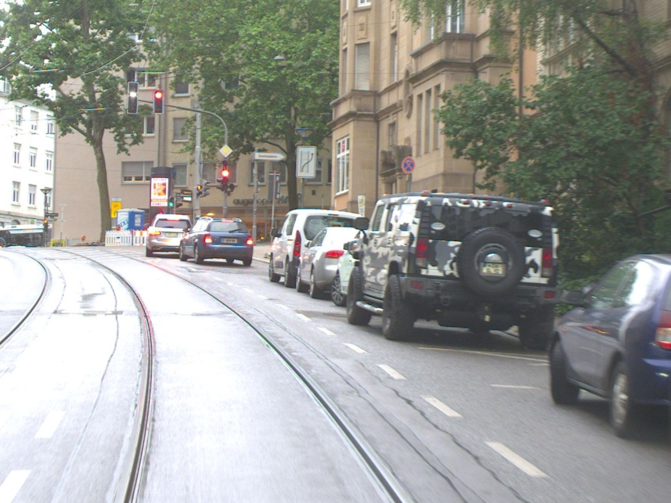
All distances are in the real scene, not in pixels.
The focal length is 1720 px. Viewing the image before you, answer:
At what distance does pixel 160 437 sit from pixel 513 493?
2973 millimetres

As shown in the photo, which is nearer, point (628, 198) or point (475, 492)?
point (475, 492)

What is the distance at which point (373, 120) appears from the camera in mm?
64666

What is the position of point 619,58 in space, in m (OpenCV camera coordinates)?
(5.55, -3.76, 33.83)

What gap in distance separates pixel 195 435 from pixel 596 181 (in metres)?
20.3

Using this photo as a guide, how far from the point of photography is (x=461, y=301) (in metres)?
21.6

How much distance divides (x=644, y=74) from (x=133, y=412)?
818 inches

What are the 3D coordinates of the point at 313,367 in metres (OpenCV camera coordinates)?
(-0.21, 1.13, 16.87)

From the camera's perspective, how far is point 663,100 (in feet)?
98.5

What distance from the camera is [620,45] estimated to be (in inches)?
1240

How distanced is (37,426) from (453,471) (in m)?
3.22

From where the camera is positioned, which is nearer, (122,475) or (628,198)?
(122,475)

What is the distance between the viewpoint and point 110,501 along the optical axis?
29.2 ft

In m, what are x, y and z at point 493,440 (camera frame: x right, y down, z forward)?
(1.11, 1.31, 12.07)

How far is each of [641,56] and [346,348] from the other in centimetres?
1450

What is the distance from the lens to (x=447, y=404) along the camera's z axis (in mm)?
14151

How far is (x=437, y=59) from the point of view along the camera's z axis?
2138 inches

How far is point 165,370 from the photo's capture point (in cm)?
1631

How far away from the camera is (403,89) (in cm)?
6344

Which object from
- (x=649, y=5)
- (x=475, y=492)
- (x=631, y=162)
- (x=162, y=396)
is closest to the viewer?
(x=475, y=492)

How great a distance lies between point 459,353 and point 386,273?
4382 mm

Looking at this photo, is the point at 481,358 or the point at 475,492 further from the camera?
the point at 481,358

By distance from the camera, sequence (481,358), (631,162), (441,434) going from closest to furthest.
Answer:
(441,434), (481,358), (631,162)
